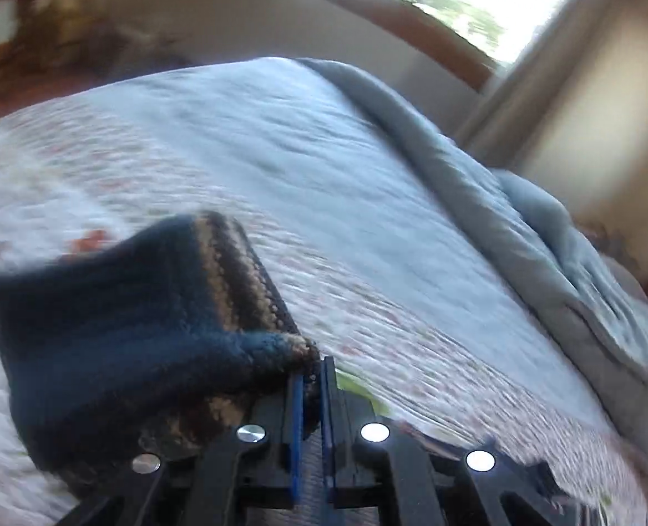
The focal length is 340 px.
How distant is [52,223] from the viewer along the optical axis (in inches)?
8.99

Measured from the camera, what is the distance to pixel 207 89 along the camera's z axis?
23.40 inches

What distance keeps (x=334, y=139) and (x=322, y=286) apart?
490mm

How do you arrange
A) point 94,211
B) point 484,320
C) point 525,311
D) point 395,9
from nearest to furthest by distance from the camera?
point 94,211
point 484,320
point 525,311
point 395,9

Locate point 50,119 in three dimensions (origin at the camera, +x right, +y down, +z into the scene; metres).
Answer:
(-0.355, -0.196, 0.310)

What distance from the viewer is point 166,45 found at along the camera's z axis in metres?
1.51

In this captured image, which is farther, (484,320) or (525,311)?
(525,311)

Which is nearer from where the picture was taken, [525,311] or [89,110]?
[89,110]

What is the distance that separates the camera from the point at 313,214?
0.50 metres

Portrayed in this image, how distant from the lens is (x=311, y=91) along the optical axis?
0.91 meters

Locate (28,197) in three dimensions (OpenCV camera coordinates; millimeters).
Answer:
(-275, -66, 226)

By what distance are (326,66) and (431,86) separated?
2.253 feet

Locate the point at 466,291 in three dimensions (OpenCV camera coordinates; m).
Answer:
(0.271, 0.051, 0.607)

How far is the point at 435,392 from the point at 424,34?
1.70 metres

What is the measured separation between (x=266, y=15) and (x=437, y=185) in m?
1.37

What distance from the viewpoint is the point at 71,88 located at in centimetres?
122.4

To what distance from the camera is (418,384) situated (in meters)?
0.36

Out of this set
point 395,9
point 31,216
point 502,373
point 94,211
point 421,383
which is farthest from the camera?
point 395,9

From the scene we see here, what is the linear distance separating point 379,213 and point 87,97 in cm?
54.7

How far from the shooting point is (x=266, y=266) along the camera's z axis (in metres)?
0.35

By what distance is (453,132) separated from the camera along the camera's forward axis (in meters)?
1.56

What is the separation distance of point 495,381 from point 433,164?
63.3 cm

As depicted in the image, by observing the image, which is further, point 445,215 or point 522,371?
point 445,215
